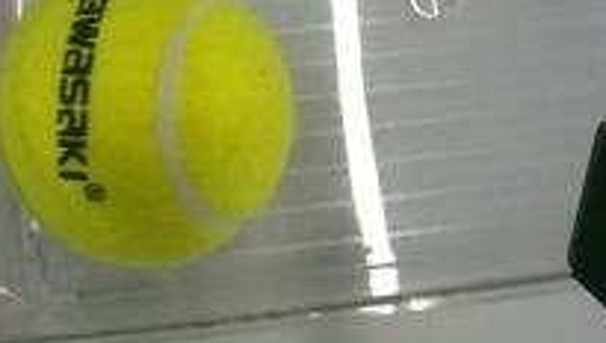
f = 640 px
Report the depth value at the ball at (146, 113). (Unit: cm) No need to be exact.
12 cm
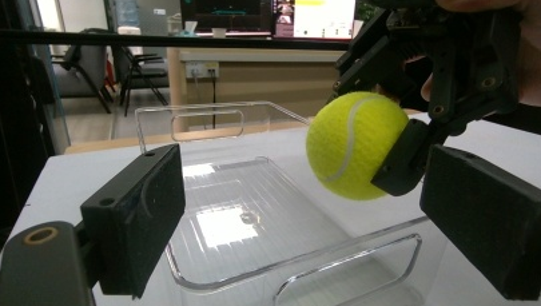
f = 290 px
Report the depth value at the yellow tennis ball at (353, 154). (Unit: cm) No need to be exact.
16 cm
